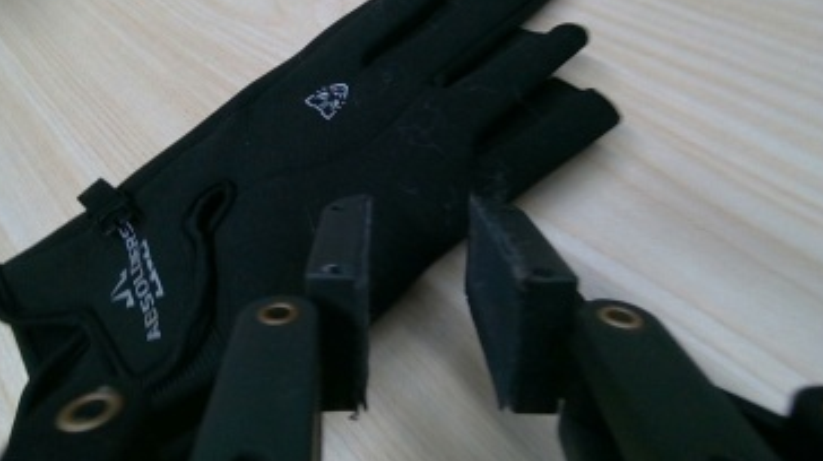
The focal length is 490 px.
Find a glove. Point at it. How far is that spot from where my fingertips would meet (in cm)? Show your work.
Where the fingertips would meet: pixel (409, 227), depth ≈ 11.2 cm
Glove: pixel (414, 114), depth ≈ 15.4 cm
Forward = object depth − fingertip depth = 15.4 − 11.2 = 4.2 cm
Right of the fingertips ≈ 0.5 cm
Down from the fingertips ≈ -3.3 cm
Total distance = √(forward² + right² + down²) = √(4.2² + 0.5² + (-3.3)²) = 5.4 cm
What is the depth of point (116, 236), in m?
0.15
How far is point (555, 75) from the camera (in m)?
0.16
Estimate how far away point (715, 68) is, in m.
0.15
